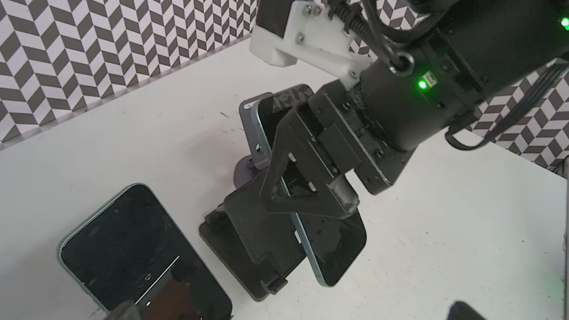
| the phone @ <130, 258> left/right of gripper | left |
| the phone @ <130, 258> forward offset from the gripper tips along the approach axis | 10.7 cm |
